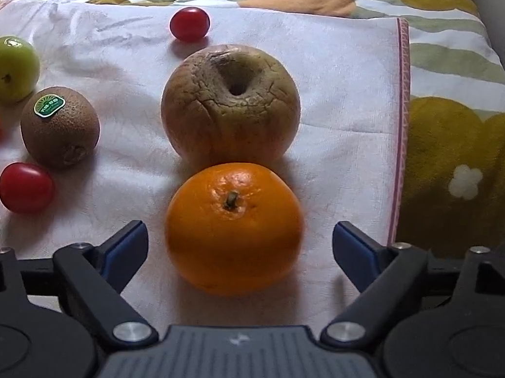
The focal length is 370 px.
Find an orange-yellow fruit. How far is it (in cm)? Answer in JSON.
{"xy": [234, 222], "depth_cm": 12.1}
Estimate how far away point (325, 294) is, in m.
0.152
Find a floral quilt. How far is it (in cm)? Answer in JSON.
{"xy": [465, 169], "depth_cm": 42.1}
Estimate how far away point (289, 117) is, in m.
0.175
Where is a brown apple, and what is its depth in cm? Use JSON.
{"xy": [229, 103], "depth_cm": 16.7}
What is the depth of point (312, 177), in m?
0.199
